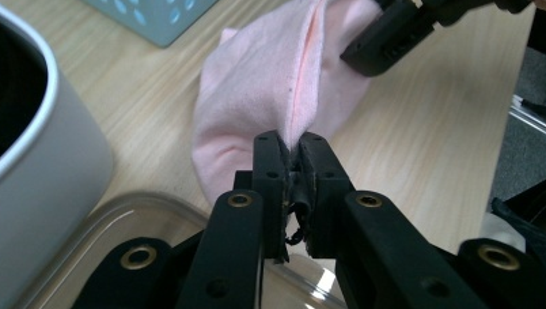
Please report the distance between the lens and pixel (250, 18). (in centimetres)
about 22.1 cm
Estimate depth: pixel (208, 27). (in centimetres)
about 21.1 cm
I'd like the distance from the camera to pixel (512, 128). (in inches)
about 41.0 in
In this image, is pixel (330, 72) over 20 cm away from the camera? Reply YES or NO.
NO
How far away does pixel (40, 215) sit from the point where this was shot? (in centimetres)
about 11.0 cm
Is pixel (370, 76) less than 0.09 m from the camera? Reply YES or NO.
NO
